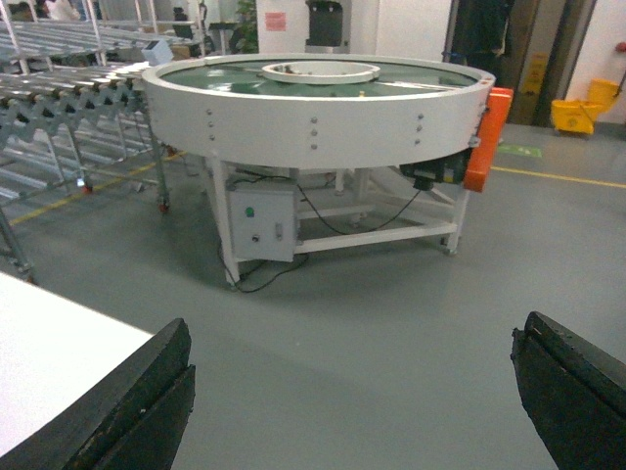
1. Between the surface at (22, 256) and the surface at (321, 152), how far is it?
Approx. 55.2 inches.
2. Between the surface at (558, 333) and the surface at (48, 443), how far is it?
Approx. 4.3 inches.
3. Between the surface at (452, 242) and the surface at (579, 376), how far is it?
Approx. 82.1 inches.
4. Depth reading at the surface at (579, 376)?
Approx. 3.1 inches.
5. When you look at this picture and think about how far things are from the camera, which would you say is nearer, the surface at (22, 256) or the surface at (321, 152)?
The surface at (321, 152).
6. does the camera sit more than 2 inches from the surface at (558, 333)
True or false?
True.
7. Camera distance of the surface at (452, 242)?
Approx. 81.2 inches.
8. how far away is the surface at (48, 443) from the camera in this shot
Approx. 2.6 inches.
